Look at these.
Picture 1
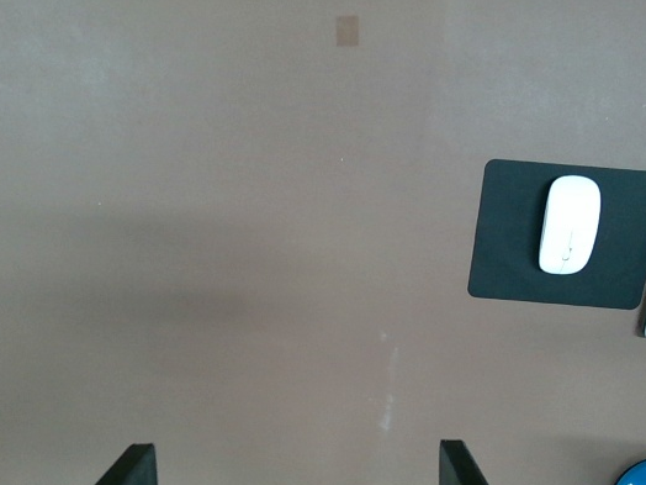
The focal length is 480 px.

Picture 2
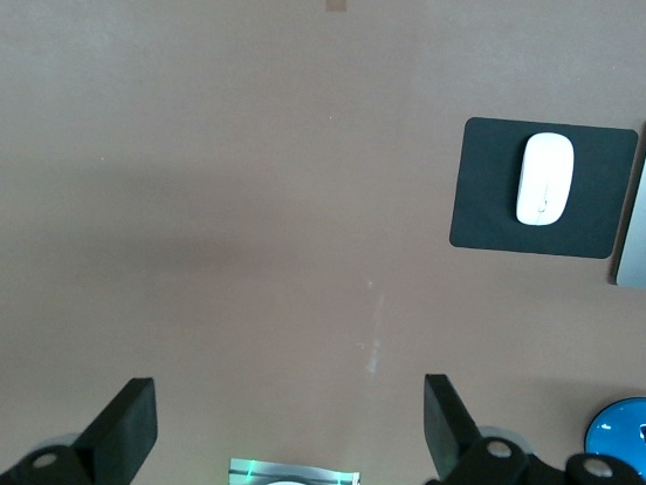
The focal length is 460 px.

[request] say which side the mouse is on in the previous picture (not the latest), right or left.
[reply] Right.
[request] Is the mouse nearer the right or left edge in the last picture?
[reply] Right.
